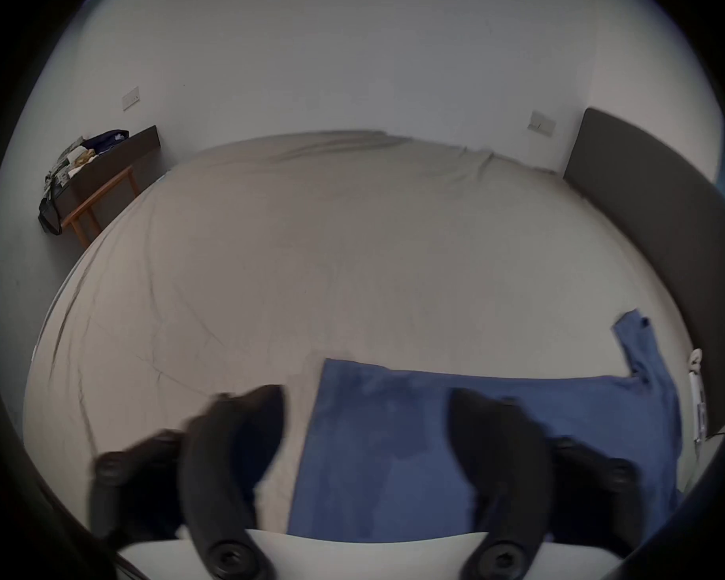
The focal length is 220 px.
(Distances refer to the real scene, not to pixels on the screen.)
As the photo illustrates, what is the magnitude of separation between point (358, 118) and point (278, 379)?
3.332 ft

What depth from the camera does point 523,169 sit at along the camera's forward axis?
0.754m

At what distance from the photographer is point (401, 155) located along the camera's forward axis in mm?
621

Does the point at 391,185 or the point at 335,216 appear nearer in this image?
the point at 335,216

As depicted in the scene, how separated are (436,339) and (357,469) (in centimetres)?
14.5

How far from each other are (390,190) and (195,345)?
17.14 inches

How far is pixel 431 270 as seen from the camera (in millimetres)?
286

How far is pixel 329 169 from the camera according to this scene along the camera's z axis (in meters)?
0.508

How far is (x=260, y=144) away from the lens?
0.723 meters

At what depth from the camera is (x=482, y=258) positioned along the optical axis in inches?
12.16

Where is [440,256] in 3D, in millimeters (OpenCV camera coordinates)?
(110, -47, 305)

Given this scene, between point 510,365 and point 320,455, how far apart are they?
0.204m

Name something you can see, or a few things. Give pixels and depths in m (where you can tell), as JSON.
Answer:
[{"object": "shirt", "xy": [400, 443], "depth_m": 0.155}, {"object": "dark side table", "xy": [100, 165]}]

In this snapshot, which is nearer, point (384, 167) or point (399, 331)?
point (399, 331)

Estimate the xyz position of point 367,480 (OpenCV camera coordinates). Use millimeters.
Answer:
(2, 149, 134)

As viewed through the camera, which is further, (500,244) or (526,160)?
(526,160)

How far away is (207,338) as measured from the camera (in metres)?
0.209

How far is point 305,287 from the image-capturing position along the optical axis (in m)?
0.261
